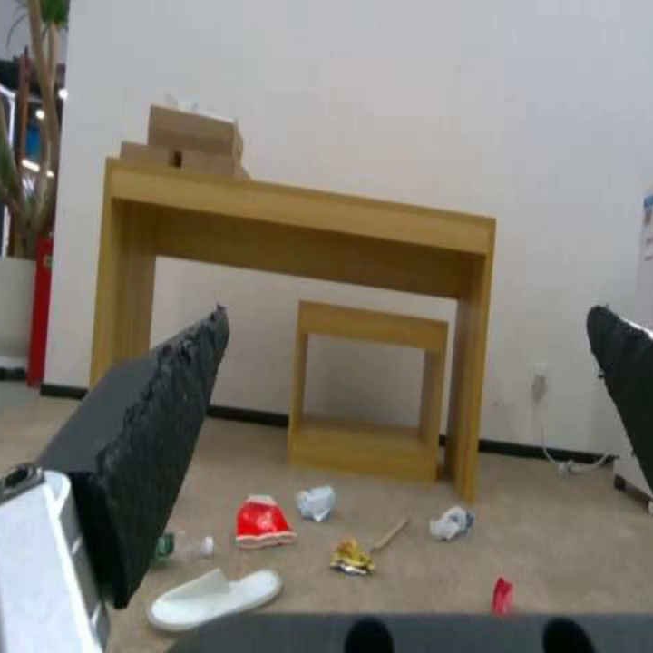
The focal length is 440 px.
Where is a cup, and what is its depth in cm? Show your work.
Pixel: (263, 522)
Edge pixels: (235, 521), (286, 521)
Span in pixels = 286 − 235 = 51 px
Actual span ≈ 13.0 cm
Depth = focal length × actual span ÷ span in pixels = 440 × 13.0 ÷ 51 = 112.2 cm
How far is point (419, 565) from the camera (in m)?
1.116
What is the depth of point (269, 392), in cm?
212.8
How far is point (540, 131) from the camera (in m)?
2.185
